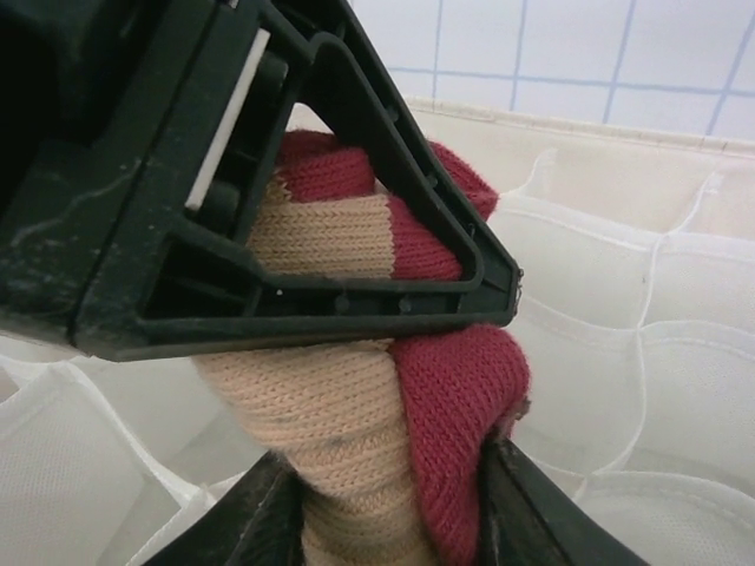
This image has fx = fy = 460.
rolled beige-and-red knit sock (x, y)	(355, 407)
